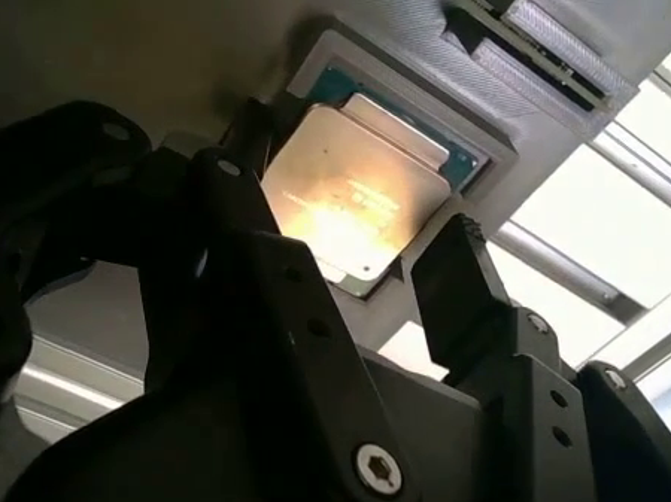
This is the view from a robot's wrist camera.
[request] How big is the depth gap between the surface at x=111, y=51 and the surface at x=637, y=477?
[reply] 0.041 meters more distance.
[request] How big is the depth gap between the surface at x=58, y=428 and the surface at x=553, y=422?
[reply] 0.140 meters more distance.
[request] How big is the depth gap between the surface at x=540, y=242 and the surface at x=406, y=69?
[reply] 0.043 meters more distance.
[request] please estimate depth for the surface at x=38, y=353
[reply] Depth: 0.206 meters.
